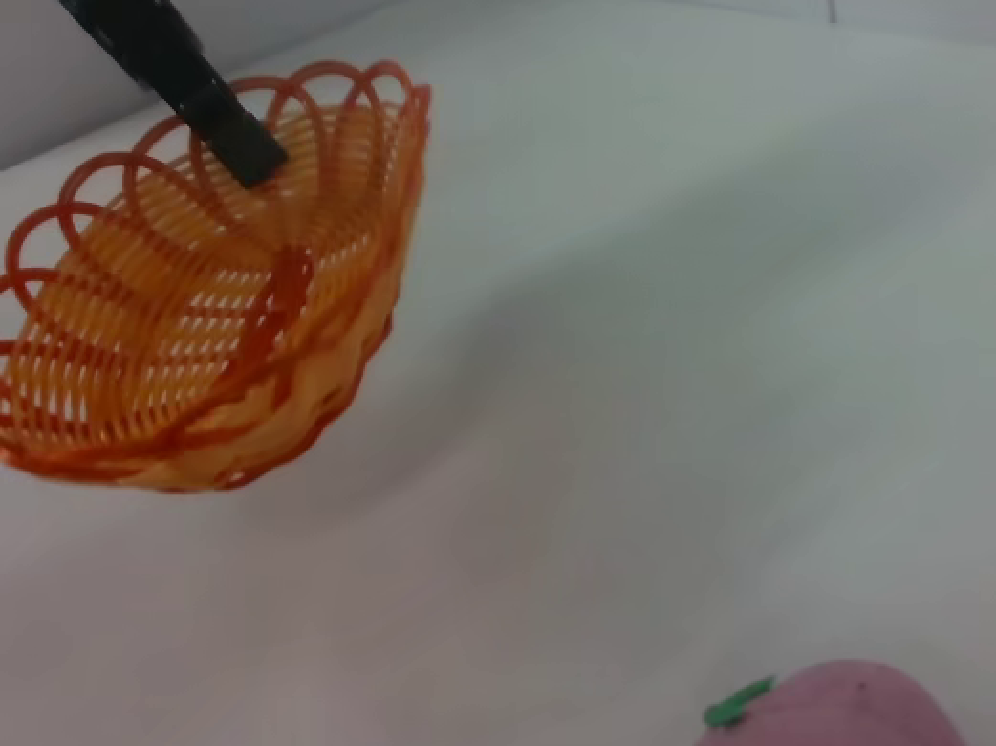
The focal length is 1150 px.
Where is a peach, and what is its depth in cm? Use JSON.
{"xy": [840, 714], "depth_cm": 19.7}
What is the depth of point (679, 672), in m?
0.28
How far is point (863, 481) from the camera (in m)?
0.32
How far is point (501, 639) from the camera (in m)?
0.30
